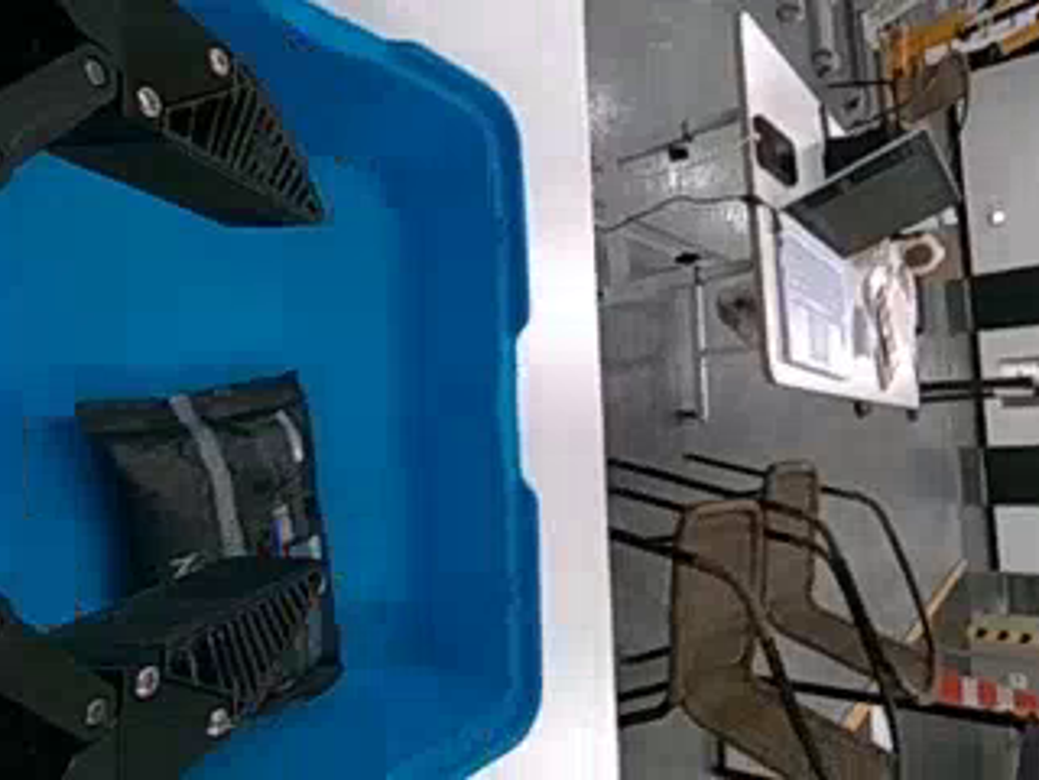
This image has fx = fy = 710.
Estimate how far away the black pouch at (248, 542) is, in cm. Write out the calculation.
Real size ≈ 7.3 cm
Edge pixels: (134, 558), (324, 532)
Size in the image = sqrt((324 - 134)^2 + (558 - 532)^2) = 192 px
Distance from the camera = focal length * real size / size in the image = 710 * 7.3 / 192 = 27.0 cm
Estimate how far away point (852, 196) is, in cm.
112.3
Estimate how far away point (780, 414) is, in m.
3.094
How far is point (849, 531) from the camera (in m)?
3.817
